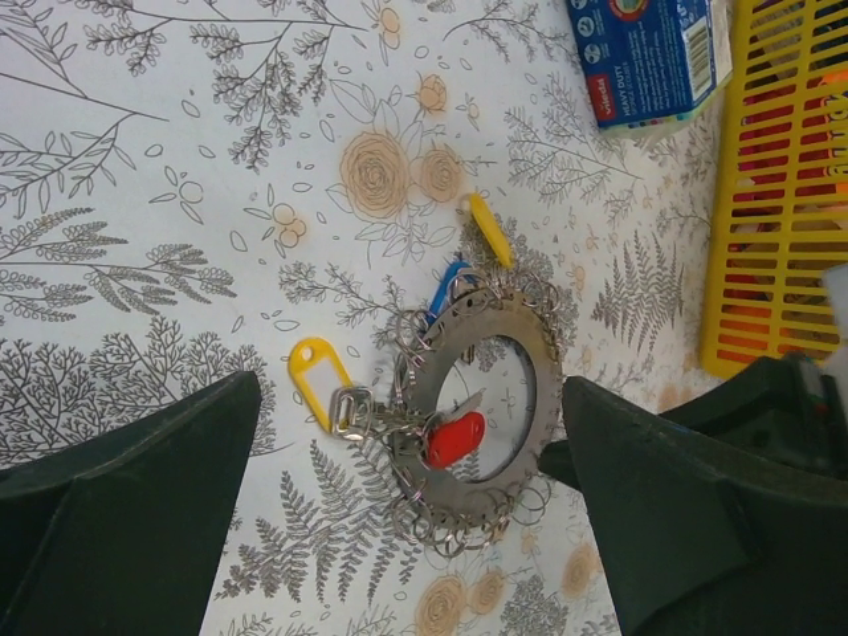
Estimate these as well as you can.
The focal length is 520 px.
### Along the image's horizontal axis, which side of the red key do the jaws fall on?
Left

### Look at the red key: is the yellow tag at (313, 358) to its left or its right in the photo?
Left

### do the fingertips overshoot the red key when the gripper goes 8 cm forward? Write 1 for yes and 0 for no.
1

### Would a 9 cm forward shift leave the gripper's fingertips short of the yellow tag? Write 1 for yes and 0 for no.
0

